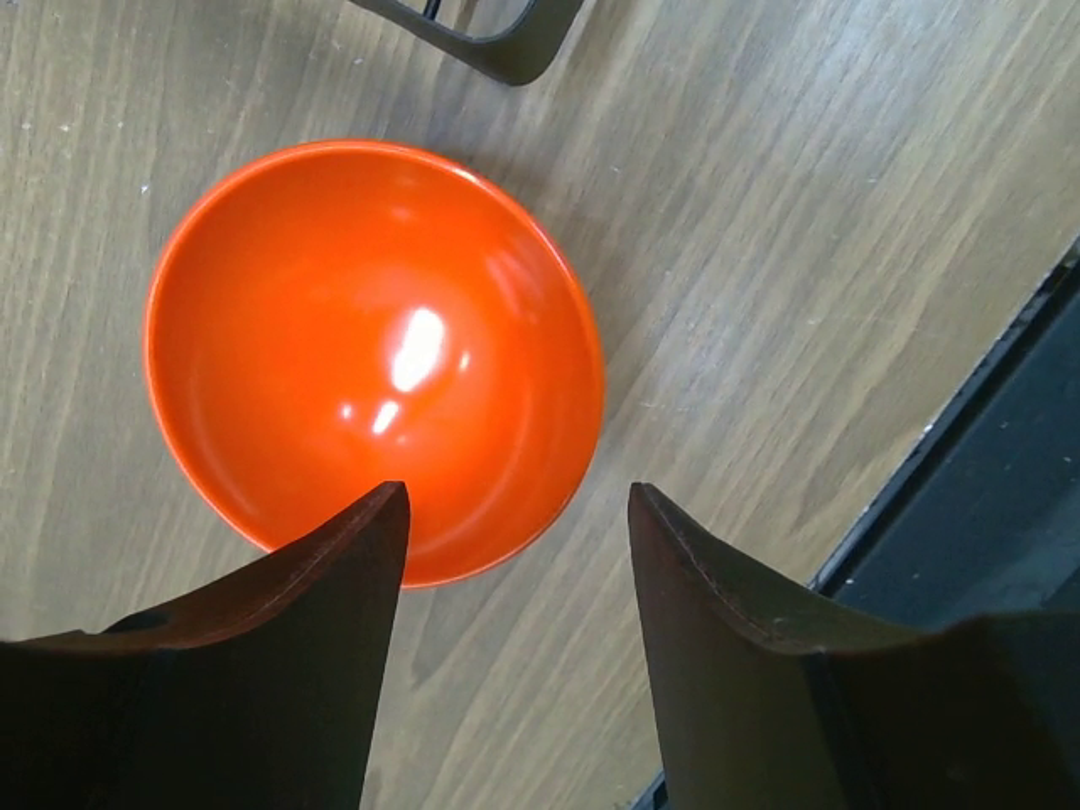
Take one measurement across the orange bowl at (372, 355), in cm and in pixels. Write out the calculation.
Actual size ≈ 11.1 cm
Opposite edges: (147, 299), (601, 418)
Apparent size = √((601 − 147)² + (418 − 299)²) = 469 px
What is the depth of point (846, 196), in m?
0.190
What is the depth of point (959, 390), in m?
0.207
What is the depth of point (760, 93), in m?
0.183
